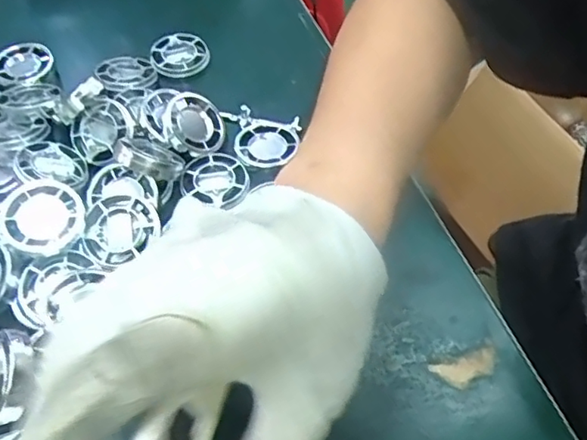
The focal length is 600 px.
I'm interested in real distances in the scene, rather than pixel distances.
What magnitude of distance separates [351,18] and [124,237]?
19.9cm

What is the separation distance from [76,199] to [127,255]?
0.039 meters

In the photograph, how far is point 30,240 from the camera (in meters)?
0.289

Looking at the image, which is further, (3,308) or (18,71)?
(18,71)

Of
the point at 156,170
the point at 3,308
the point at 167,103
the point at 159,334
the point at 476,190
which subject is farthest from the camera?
the point at 476,190

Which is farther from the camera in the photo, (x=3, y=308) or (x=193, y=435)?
(x=3, y=308)

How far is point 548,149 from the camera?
741 millimetres

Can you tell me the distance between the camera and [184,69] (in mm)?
408

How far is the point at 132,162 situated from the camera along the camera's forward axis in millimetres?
325

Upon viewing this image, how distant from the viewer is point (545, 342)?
39.9cm

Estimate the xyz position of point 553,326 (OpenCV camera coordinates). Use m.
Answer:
(0.174, 0.072, 0.403)

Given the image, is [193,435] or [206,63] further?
[206,63]

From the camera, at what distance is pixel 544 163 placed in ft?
2.445

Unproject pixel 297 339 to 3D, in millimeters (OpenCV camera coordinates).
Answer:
(1, 40, 198)

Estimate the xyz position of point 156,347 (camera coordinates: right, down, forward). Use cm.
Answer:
(-3.9, 3.6, 17.1)

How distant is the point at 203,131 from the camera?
361 mm

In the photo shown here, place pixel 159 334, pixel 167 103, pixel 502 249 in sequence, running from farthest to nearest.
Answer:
pixel 502 249
pixel 167 103
pixel 159 334

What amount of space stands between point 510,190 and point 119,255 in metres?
0.572

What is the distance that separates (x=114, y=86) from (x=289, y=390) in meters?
0.249

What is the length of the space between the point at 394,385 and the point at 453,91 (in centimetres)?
18.0

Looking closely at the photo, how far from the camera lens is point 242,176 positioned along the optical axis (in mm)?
353

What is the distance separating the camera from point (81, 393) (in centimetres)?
16.1

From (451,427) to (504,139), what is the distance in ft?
1.695
